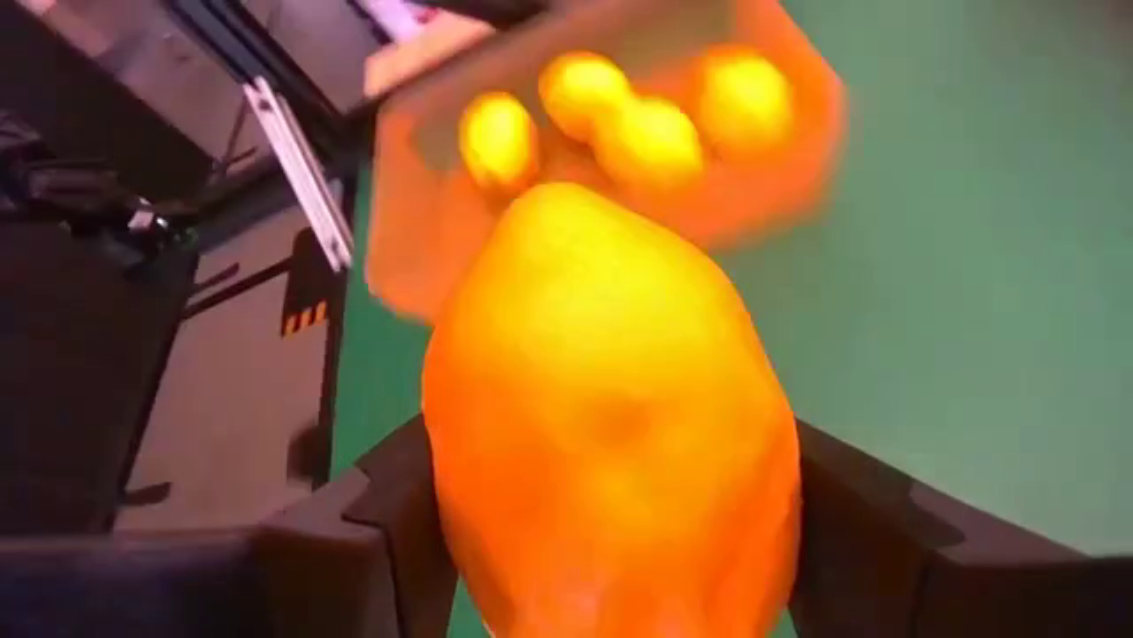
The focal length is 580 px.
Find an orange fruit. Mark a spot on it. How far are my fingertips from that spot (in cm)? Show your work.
Where the fingertips would meet: at (621, 420), depth ~ 10.9 cm
Orange fruit: at (611, 422), depth ~ 7.0 cm
Forward = object depth - fingertip depth = 7.0 - 10.9 = -3.9 cm
Right of the fingertips ~ -0.5 cm
Down from the fingertips ~ -0.6 cm
Distance = sqrt(forward**2 + right**2 + down**2) = sqrt((-3.9)**2 + (-0.5)**2 + (-0.6)**2) = 4.0 cm
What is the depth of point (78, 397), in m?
1.795
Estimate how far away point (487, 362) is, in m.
0.075
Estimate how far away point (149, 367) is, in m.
2.029
